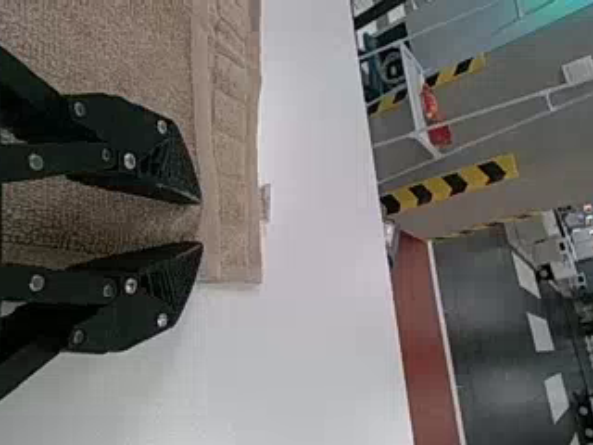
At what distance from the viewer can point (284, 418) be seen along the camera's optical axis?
0.234 metres

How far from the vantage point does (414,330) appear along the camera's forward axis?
2.346 metres

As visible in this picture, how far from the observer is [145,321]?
165 millimetres

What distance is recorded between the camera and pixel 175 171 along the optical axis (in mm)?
192

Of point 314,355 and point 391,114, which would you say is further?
point 391,114

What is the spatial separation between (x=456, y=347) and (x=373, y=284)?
2.826 m

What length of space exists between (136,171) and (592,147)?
2068 mm

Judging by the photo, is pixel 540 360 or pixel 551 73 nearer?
pixel 551 73

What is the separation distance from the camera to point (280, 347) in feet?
0.814

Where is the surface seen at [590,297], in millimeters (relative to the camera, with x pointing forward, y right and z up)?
(10612, 8369, -2151)

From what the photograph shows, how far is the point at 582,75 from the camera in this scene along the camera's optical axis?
1.706 metres

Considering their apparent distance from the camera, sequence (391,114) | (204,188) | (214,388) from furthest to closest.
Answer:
(391,114) → (204,188) → (214,388)

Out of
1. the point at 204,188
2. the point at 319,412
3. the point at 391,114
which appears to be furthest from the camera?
the point at 391,114

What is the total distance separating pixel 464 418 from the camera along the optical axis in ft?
8.460

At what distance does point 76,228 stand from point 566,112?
6.918 feet

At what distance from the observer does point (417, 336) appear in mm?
2372

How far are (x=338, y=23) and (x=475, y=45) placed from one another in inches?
81.15

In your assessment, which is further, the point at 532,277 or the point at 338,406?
the point at 532,277

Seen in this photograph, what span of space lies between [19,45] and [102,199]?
69mm

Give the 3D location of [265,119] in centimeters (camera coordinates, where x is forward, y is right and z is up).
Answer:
(29.9, -2.2, 7.5)

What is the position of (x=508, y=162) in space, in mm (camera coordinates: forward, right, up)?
(1847, 1027, 292)

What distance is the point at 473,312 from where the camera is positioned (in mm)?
3390

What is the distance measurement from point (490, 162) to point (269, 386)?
1970mm
